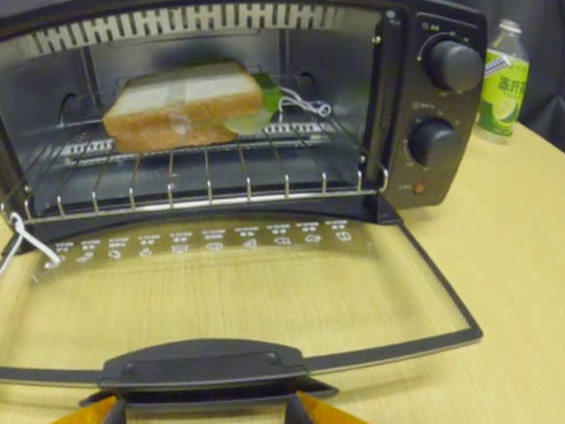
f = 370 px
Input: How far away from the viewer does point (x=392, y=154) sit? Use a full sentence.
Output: The z-distance from the camera to point (x=392, y=154) is 232mm.
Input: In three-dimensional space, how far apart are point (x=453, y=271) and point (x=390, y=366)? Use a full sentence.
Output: The actual distance between point (x=453, y=271) and point (x=390, y=366) is close to 102mm.
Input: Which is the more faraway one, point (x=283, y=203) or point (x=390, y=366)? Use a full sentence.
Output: Of point (x=283, y=203) and point (x=390, y=366), the one farther from the camera is point (x=283, y=203).
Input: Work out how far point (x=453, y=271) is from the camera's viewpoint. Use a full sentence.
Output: Seen from the camera, point (x=453, y=271) lies at a depth of 243mm.
